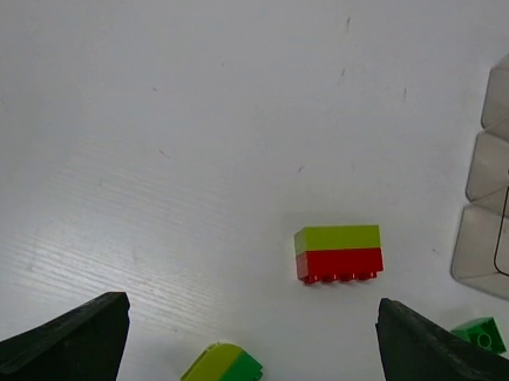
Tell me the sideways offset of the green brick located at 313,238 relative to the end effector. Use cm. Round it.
Approximately 4 cm to the right.

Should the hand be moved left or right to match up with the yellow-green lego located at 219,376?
Easy: left.

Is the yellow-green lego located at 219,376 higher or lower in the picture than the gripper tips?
The yellow-green lego located at 219,376 is lower in the picture.

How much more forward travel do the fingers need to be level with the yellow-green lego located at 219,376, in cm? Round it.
Something like 6 cm.

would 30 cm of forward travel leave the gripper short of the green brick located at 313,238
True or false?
false

